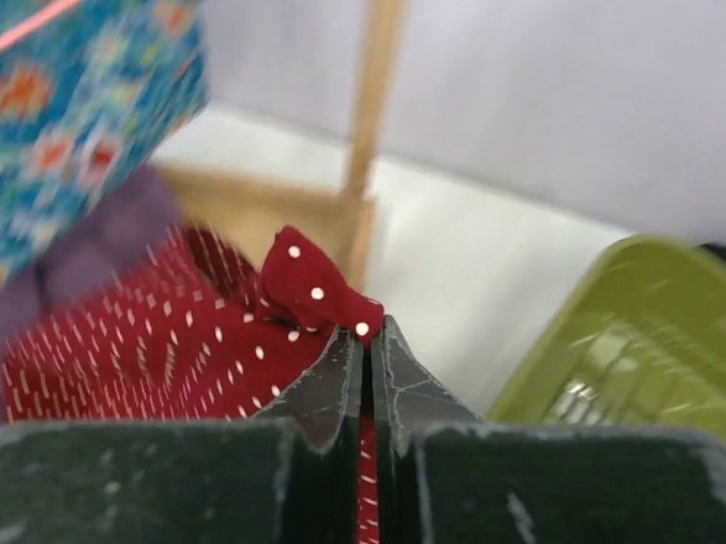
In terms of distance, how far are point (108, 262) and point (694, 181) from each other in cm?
65.2

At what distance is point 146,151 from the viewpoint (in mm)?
484

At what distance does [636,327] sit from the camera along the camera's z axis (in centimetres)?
59.4

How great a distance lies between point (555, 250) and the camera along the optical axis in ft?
2.23

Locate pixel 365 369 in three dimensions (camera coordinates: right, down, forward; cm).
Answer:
(0.1, 1.9, 10.6)

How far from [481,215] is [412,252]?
11.1 centimetres

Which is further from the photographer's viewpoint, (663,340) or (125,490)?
(663,340)

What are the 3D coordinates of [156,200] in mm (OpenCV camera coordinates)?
(-228, -79, 595)

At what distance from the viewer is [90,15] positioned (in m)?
0.36

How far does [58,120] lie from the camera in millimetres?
380

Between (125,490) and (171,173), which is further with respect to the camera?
(171,173)

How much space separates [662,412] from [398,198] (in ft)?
1.28

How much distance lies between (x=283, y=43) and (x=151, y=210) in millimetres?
243

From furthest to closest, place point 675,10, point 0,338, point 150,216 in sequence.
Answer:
point 150,216, point 0,338, point 675,10

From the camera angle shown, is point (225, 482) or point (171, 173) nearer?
point (225, 482)

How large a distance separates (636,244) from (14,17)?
0.51m

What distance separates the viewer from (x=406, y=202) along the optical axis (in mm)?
689

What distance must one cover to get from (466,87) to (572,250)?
25.2 cm

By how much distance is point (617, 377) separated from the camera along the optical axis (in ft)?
1.92

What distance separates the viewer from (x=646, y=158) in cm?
60.2

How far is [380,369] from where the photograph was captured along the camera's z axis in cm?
10.2

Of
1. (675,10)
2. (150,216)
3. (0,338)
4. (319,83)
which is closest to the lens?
(675,10)

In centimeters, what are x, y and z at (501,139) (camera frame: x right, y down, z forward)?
(16.7, -16.0, 63.8)
